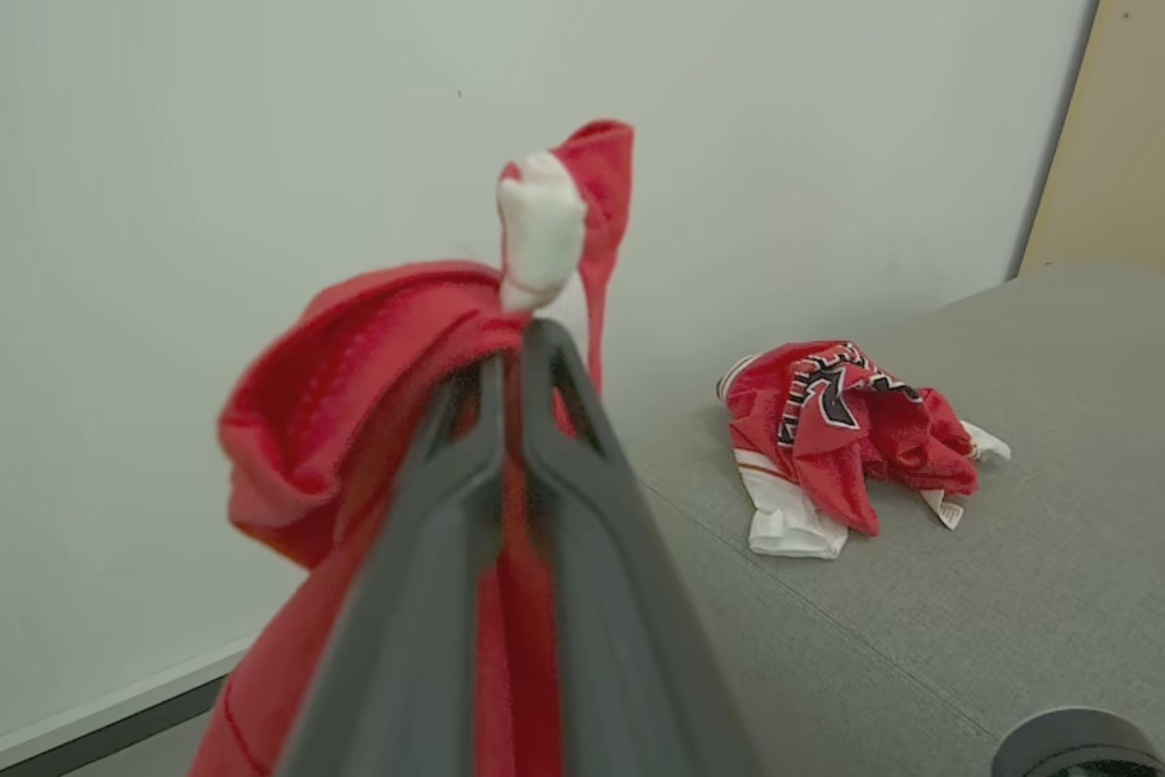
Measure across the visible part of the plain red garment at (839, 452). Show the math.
Physical size ~ 10.4 cm
Opposite edges: (810, 500), (889, 375)
Size in the image = sqrt((889 - 810)**2 + (500 - 375)**2) = 148 px
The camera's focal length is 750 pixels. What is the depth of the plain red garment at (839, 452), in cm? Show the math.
Depth = focal length * physical size / size in the image = 750 * 10.4 / 148 = 52.7 cm
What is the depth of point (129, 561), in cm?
65.5
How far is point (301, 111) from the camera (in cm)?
61.5
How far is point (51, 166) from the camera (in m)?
0.52
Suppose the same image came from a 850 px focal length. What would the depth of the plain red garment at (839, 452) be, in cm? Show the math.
Depth = focal length * physical size / size in the image = 850 * 10.4 / 148 = 59.7 cm
